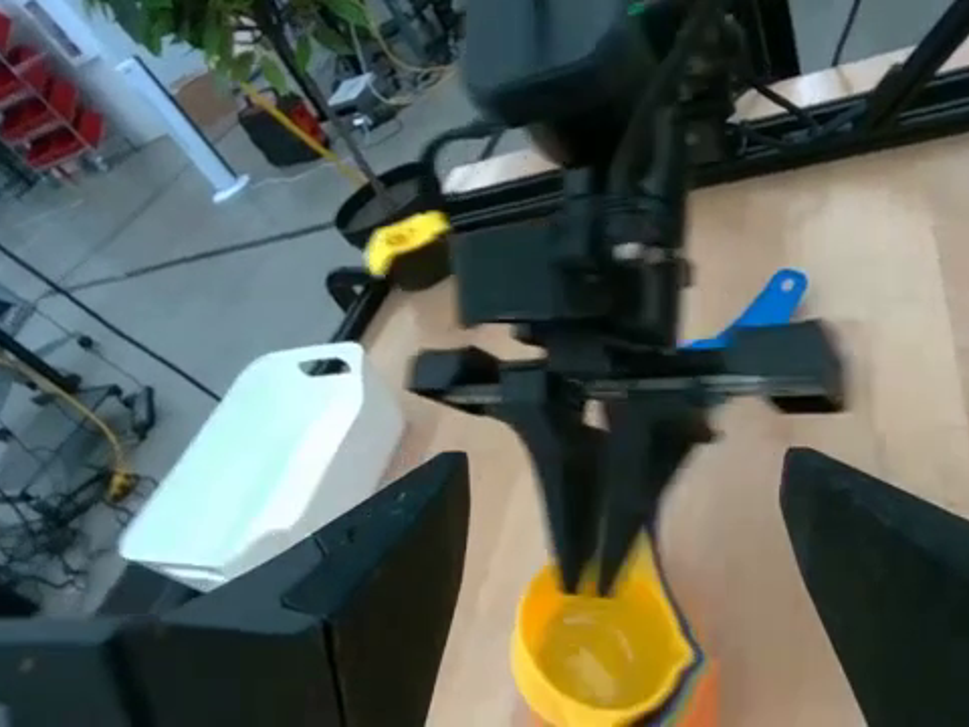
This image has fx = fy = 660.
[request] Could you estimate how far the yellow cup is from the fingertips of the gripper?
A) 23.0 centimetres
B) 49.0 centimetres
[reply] A) 23.0 centimetres
